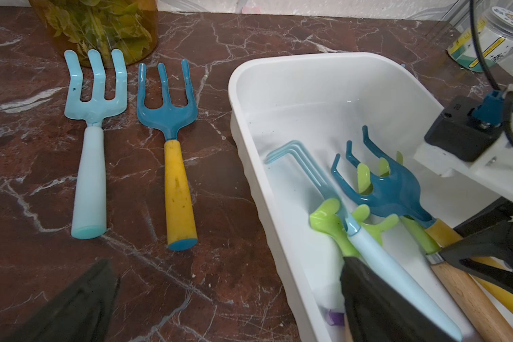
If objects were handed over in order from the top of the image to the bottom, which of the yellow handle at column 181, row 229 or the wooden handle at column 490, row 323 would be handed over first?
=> the yellow handle
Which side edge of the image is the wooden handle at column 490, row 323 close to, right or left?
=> right
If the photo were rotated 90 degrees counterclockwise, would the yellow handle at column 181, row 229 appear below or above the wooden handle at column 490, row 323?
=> below
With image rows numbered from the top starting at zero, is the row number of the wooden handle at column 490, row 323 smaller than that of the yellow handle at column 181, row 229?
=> no
